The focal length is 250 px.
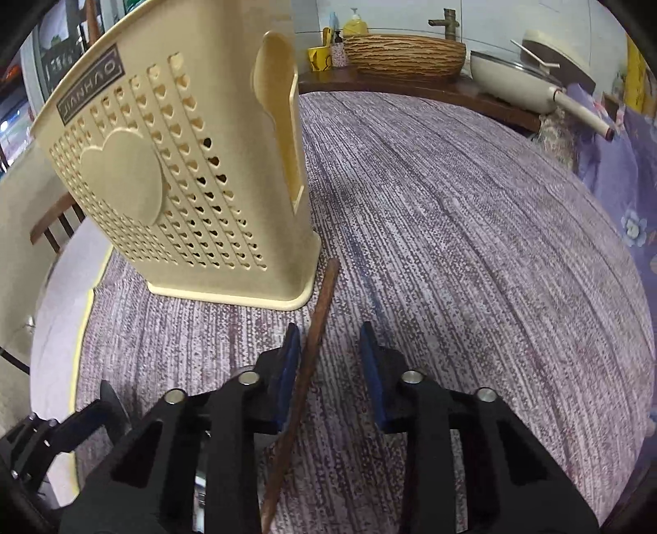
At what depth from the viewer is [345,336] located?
0.426 feet

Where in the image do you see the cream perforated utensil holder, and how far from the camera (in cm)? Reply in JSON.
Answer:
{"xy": [184, 185], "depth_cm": 7.9}

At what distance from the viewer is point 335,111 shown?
1.164 feet

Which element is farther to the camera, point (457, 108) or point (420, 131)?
point (457, 108)

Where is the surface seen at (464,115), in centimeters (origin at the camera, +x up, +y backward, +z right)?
(26.2, -33.6, 23.8)

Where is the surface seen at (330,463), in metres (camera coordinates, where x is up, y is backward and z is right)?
(-0.090, -0.089, 0.001)

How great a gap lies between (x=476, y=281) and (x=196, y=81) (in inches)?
6.67

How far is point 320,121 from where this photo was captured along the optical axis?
0.327m

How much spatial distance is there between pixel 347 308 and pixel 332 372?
1.48 inches

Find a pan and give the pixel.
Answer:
(513, 82)

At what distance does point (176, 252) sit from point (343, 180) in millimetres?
157

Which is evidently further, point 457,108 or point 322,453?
point 457,108

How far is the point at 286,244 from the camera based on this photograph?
0.364 ft

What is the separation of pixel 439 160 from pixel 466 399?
24.0 centimetres

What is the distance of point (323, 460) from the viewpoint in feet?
0.297

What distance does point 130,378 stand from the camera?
0.383 ft

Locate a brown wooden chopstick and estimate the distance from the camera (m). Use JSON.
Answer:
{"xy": [316, 328], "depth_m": 0.130}

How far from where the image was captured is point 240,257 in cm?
11.3

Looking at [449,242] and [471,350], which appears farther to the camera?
[449,242]

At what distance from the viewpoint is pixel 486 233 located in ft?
0.542
